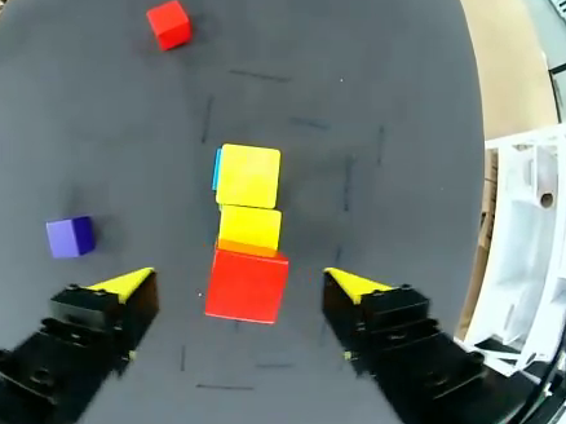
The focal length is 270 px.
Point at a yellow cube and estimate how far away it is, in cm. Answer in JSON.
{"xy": [248, 172], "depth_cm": 13.6}
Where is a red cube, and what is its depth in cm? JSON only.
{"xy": [168, 17], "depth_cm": 19.7}
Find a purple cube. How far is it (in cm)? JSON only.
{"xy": [70, 235], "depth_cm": 17.8}
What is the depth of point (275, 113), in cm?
23.1
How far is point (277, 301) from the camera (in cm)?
10.5
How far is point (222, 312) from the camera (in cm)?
10.2
